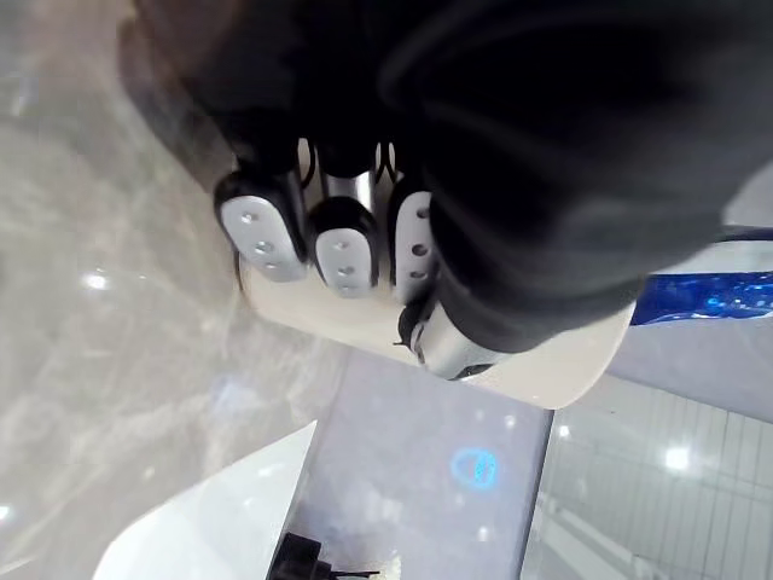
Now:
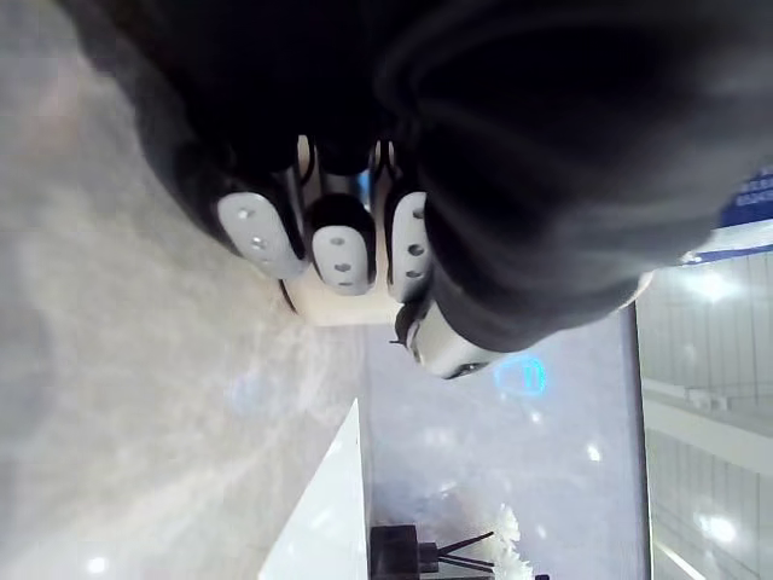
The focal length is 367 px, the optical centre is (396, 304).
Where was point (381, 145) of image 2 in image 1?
on the gripper
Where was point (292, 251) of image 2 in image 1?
on the gripper
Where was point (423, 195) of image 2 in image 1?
on the gripper
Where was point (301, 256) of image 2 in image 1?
on the gripper
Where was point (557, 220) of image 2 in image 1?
on the gripper
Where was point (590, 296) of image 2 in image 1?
on the gripper
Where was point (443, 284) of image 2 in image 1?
on the gripper
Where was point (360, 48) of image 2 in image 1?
on the gripper
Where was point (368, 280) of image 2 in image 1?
on the gripper
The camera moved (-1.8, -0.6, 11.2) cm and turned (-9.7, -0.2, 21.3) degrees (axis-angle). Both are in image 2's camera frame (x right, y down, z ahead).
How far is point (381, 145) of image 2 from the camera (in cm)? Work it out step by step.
Same point in image 1: it moves with the camera, so can't triangulate
Depth ≈ 8.3 cm
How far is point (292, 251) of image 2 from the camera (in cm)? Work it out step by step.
Same point in image 1: it moves with the camera, so can't triangulate
Depth ≈ 10.0 cm
